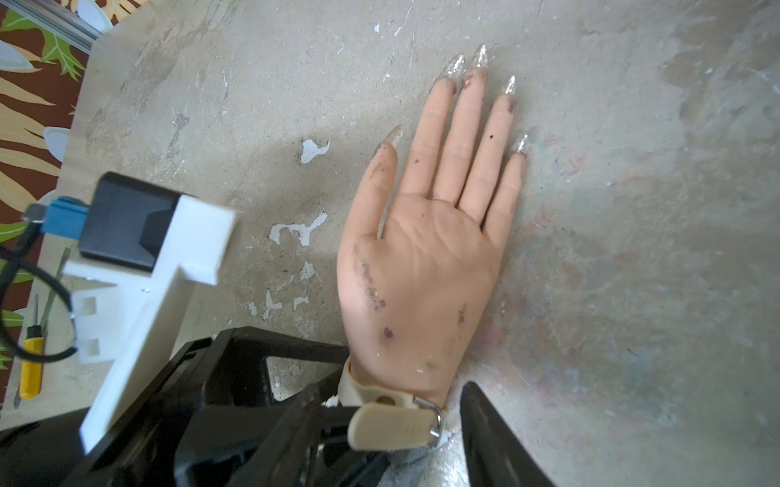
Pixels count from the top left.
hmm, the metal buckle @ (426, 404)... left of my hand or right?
right

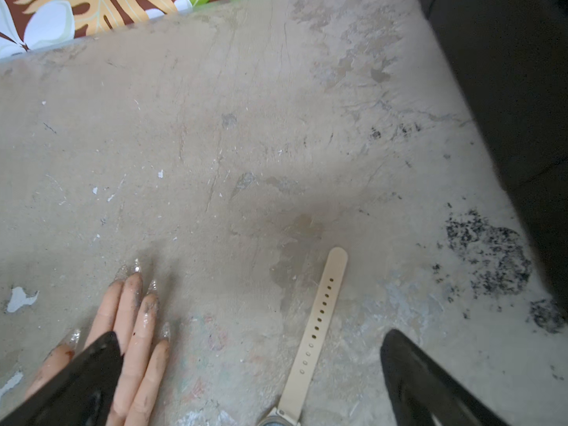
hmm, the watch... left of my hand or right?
right

